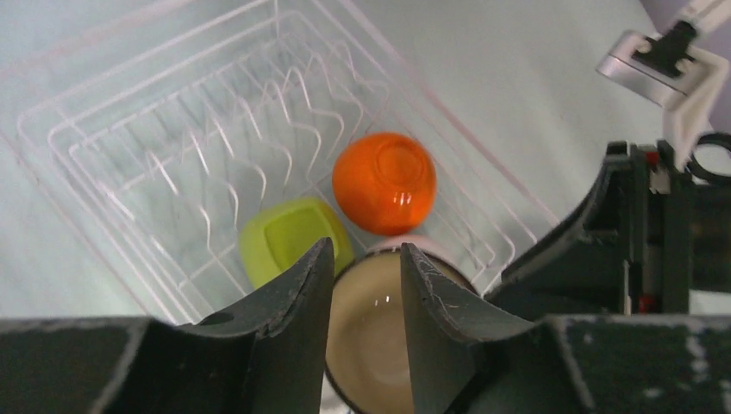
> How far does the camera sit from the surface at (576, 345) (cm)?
3.3 cm or so.
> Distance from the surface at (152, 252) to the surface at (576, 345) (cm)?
40.3 cm
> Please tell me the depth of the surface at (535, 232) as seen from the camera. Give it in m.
Roughly 0.467 m.
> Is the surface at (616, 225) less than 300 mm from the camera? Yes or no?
yes
